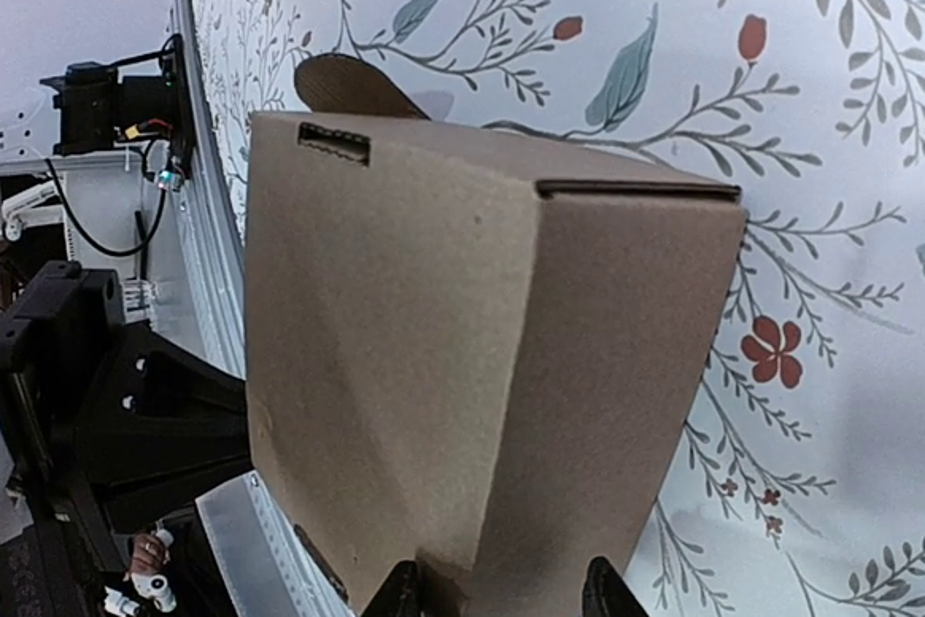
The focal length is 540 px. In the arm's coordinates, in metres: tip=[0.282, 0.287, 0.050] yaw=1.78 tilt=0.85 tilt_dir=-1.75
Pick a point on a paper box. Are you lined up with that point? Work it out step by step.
Paper box: at (483, 307)
Where the gripper would land if lowered vertically: (501, 583)
Gap right in the picture ~ 0.013 m, after correcting for the viewing angle (in raw pixels, the point is left of the landing spot)
Gap up in the picture ~ 0.056 m
Picture right, in the arm's axes = (cos(yaw), sin(yaw)) = (cos(1.78), sin(1.78)) = (-0.208, 0.978)
Picture up, in the arm's axes = (-sin(yaw), cos(yaw)) = (-0.978, -0.208)
Move = gap right * picture right + gap up * picture up = 0.013 * (-0.208, 0.978) + 0.056 * (-0.978, -0.208) = (-0.057, 0.001) m
Target = tip + move = (0.282, 0.287) + (-0.057, 0.001) = (0.225, 0.288) m
Length of the move = sqrt((-0.057)**2 + 0.001**2) = 0.057 m
Lined up (within 0.02 m)? 0.057 >= 0.02, so no
